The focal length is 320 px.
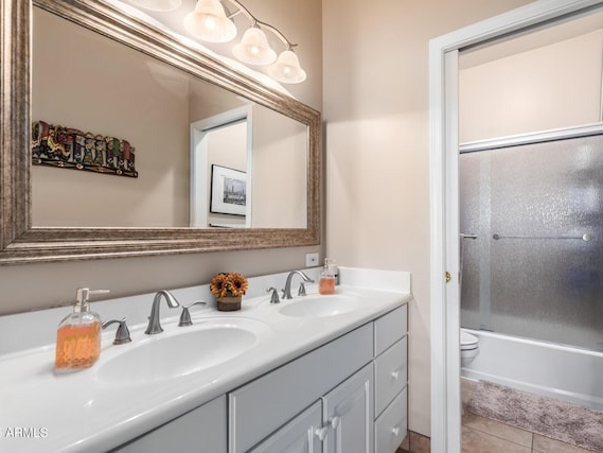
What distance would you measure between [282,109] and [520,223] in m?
2.13

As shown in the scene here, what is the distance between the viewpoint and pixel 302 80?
62.3 inches

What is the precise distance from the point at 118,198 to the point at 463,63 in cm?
307

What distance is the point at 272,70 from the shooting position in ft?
5.02

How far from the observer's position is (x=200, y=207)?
125 cm

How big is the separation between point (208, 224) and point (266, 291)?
0.42 m

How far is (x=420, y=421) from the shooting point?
153 centimetres

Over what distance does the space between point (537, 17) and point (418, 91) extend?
0.52m

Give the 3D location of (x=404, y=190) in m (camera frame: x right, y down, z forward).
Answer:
(0.52, -0.18, 1.58)

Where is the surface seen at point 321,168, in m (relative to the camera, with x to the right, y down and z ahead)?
(0.12, -0.34, 1.88)

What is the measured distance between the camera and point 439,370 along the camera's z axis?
147 cm

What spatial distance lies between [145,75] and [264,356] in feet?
3.23

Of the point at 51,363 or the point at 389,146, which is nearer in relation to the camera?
the point at 51,363

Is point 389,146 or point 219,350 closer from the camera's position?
point 219,350

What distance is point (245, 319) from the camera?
1.11 meters

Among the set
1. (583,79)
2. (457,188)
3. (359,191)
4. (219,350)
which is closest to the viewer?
(219,350)

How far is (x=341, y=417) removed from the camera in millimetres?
1061

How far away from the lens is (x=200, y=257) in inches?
49.0

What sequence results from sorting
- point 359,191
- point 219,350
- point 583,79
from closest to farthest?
1. point 219,350
2. point 359,191
3. point 583,79

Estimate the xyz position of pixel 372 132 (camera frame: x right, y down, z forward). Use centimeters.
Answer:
(38, -50, 169)

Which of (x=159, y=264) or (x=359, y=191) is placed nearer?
(x=159, y=264)

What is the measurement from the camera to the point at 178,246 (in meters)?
1.15

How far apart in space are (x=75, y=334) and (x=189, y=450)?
369 millimetres
